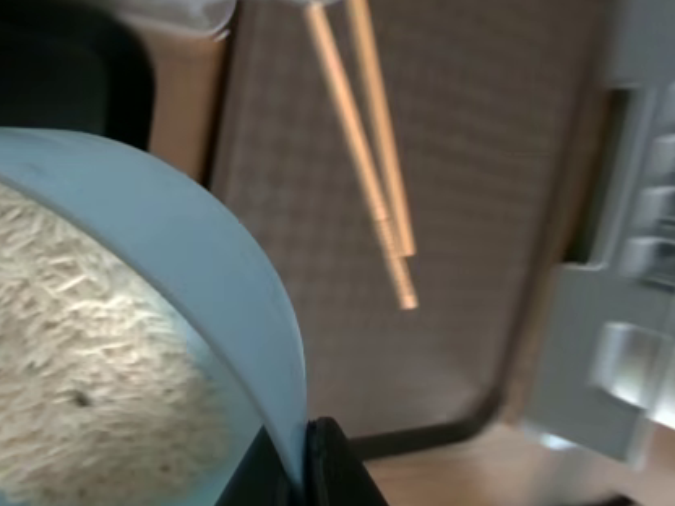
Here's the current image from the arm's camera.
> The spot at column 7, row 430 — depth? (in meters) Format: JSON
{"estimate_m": 0.123}
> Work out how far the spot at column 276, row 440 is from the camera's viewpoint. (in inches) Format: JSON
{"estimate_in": 2.9}
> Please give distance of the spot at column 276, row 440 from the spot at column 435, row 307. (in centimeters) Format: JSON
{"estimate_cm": 33.2}
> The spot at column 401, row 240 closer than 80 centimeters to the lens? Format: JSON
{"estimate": true}
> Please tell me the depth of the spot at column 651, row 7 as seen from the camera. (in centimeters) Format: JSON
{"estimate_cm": 42.9}
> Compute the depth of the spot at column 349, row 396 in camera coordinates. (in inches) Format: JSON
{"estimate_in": 14.4}
